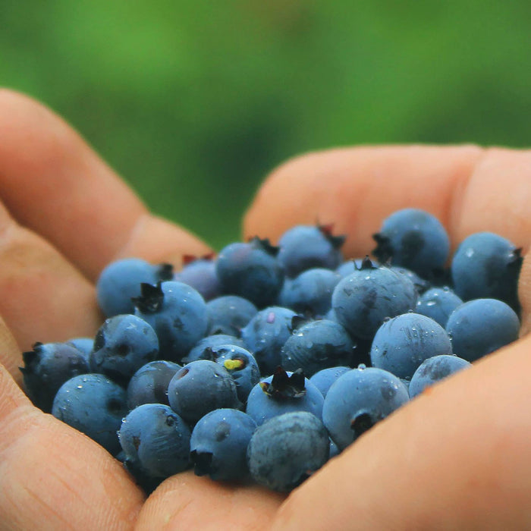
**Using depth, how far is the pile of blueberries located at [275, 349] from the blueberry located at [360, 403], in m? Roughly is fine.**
The distance is about 0.04 meters.

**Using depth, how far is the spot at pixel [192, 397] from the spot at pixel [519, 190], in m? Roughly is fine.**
The distance is about 0.10 meters.

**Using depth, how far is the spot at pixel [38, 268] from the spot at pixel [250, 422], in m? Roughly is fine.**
The distance is about 0.09 meters.

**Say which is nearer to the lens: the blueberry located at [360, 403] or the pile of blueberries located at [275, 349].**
It looks like the blueberry is nearer.

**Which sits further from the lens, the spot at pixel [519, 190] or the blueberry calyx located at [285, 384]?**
The spot at pixel [519, 190] is farther.

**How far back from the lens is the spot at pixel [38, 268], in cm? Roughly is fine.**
It's 22 centimeters away.

